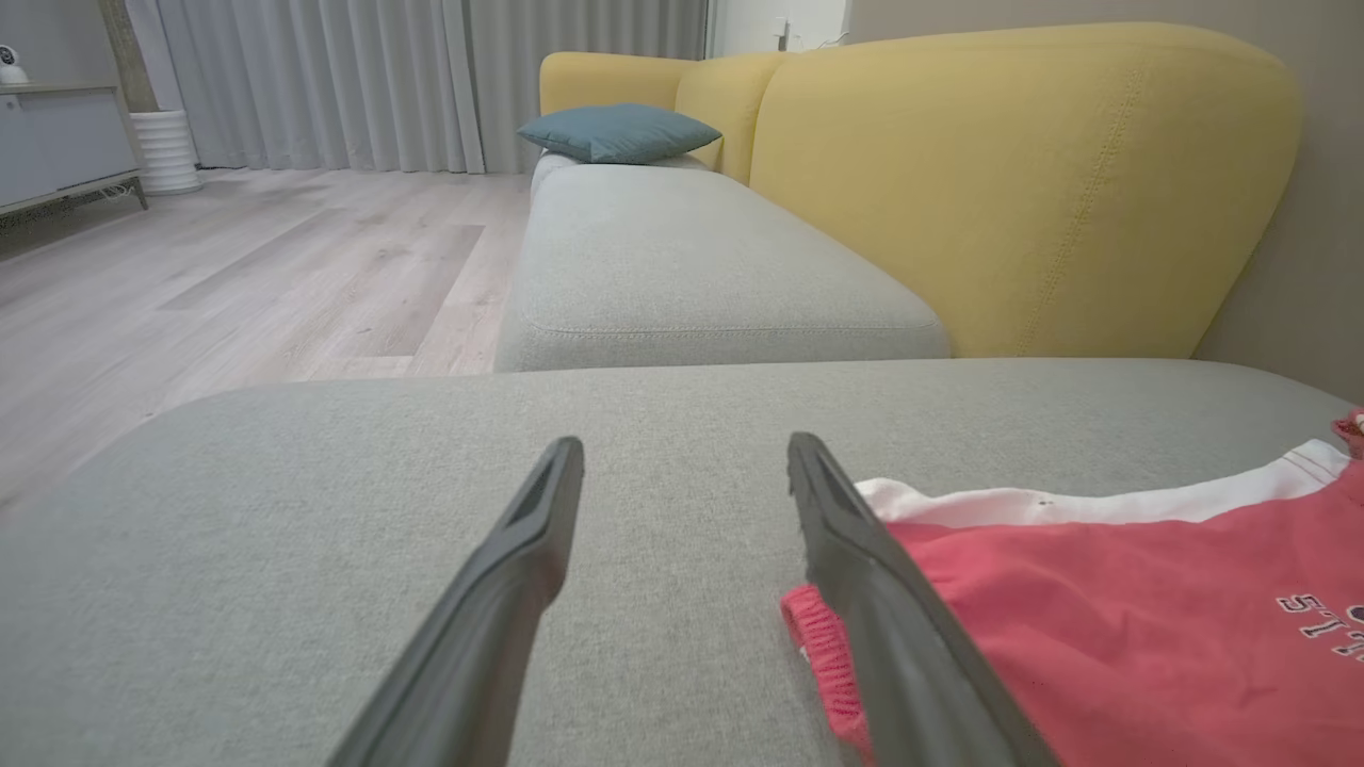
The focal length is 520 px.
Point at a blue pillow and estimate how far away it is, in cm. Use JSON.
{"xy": [632, 134], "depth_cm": 150.2}
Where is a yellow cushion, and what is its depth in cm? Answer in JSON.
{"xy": [1044, 166], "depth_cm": 56.1}
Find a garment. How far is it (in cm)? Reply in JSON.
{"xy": [1167, 632], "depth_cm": 19.1}
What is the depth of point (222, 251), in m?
1.69
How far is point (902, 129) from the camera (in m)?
0.81
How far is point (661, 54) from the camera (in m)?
3.15
